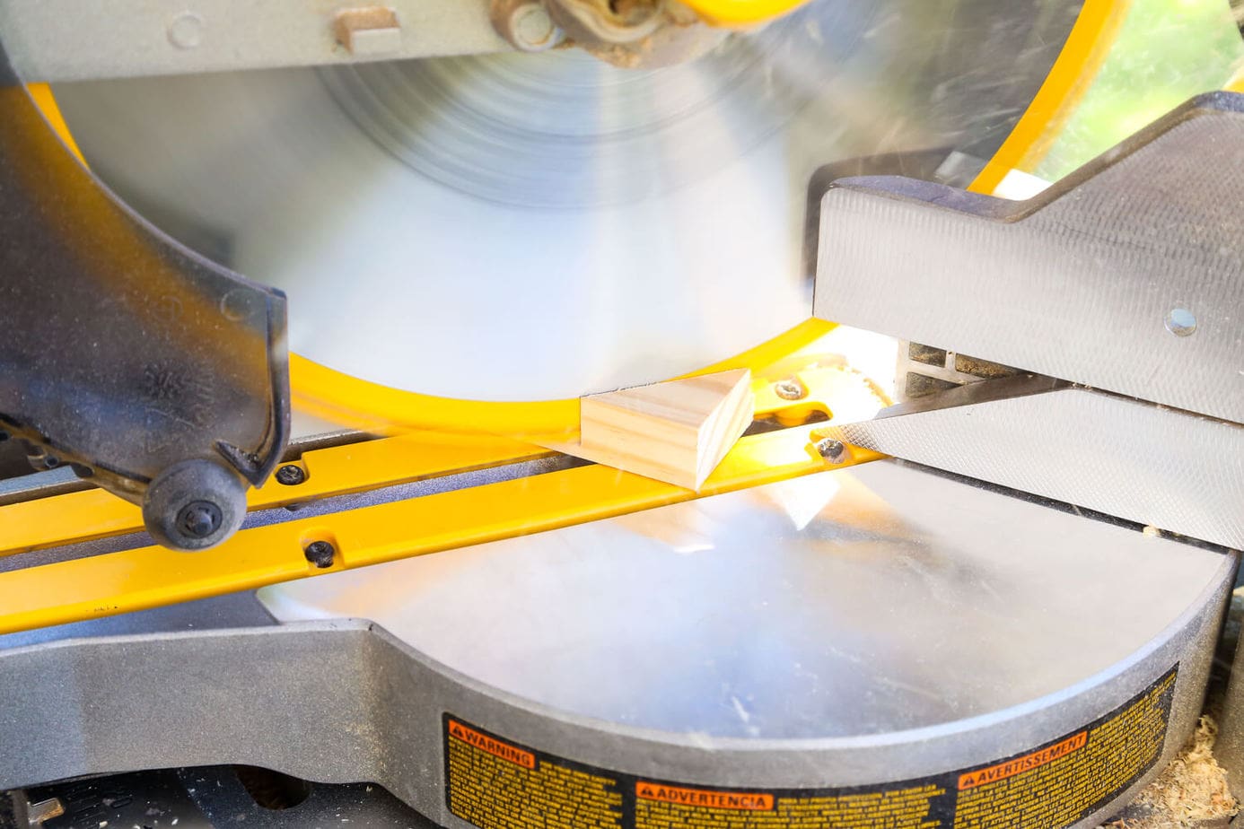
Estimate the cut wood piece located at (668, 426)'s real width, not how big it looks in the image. Around 3.7 centimeters
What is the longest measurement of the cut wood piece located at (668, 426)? Around 7.0 centimeters
